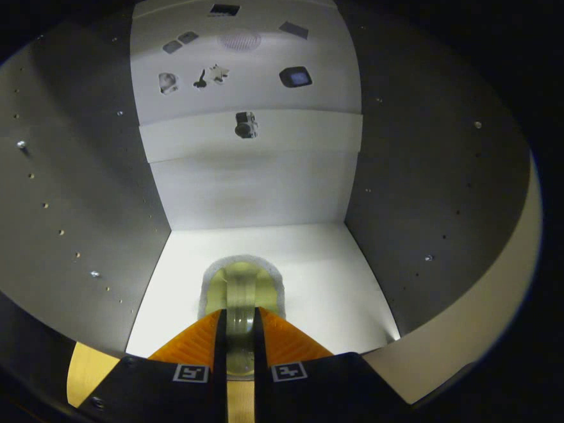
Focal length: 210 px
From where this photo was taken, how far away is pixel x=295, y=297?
252 millimeters.

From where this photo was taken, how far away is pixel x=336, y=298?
250 millimeters.

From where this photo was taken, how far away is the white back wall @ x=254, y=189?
340 millimeters.

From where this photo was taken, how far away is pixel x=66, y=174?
108 millimeters.

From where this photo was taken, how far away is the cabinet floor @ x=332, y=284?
270 millimeters.

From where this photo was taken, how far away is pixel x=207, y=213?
352 millimeters.

